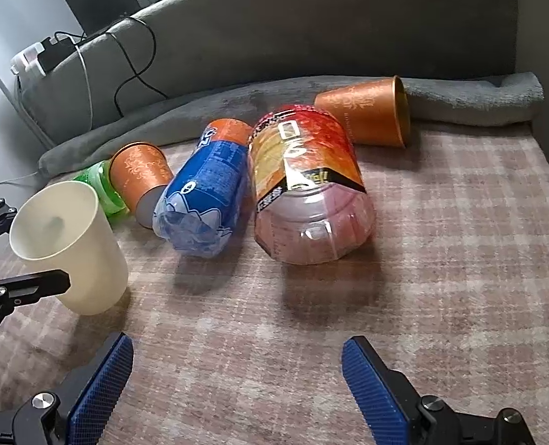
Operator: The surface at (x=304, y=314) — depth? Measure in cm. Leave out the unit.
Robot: 19.9
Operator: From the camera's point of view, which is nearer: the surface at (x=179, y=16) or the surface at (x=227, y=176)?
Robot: surface at (x=227, y=176)
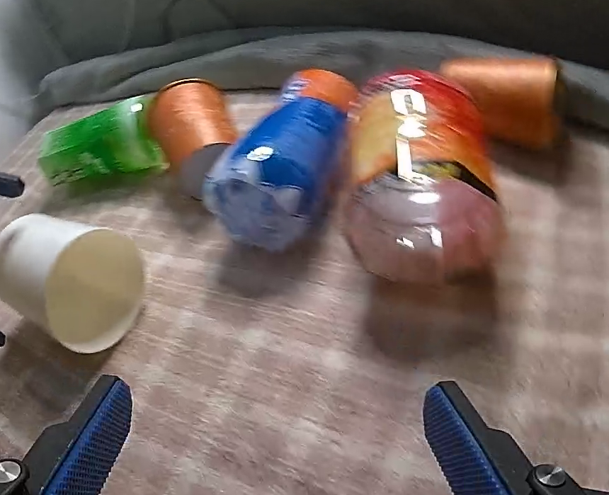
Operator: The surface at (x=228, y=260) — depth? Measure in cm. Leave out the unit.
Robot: 27.6
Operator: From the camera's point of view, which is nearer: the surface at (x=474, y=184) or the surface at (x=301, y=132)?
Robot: surface at (x=474, y=184)
